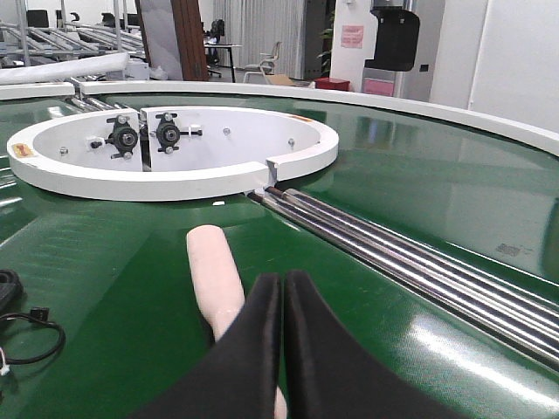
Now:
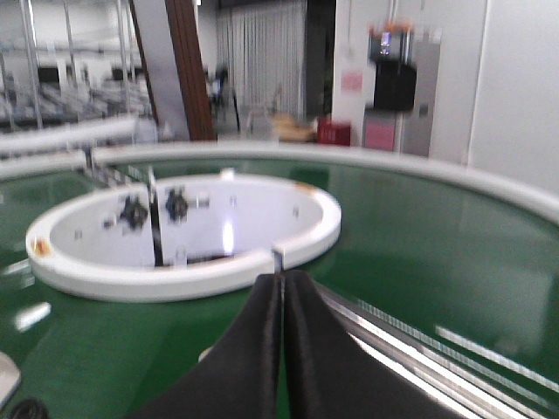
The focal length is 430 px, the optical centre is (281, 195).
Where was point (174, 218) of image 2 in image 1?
[165, 144]
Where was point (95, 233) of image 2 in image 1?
[81, 151]
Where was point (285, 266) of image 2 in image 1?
[279, 177]
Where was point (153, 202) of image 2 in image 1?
[142, 125]
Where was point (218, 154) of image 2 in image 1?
[212, 89]
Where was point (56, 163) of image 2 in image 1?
[42, 89]
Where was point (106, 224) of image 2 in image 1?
[93, 144]
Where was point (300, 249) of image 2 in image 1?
[294, 164]
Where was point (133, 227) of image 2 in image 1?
[122, 149]
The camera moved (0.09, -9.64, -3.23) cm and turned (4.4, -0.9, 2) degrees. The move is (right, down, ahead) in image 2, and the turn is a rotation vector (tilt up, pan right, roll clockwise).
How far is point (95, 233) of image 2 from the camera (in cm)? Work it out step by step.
In image 1: (81, 151)
Lens distortion: small
Without the rotation = (81, 151) rotated by (-4.4, 0.9, -2) degrees = (89, 191)
Parallax in y = 191 - 233 = -42 px
Pixels from centre = 191 - 195 = -4 px
Depth = (focal length * move down - pixels from centre * move ahead) / parallax = (430 * (-9.64) - (-4) * (-3.23)) / (-42) = (-4145.2 - 12.92) / (-42) = -4158.12 / (-42) = 99.0 cm
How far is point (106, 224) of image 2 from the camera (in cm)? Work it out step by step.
In image 1: (93, 144)
Lens distortion: small
Without the rotation = (93, 144) rotated by (-4.4, 0.9, -2) degrees = (101, 184)
Parallax in y = 184 - 224 = -40 px
Pixels from centre = 184 - 195 = -11 px
Depth = (focal length * move down - pixels from centre * move ahead) / parallax = (430 * (-9.64) - (-11) * (-3.23)) / (-40) = (-4145.2 - 35.53) / (-40) = -4180.73 / (-40) = 104.5 cm
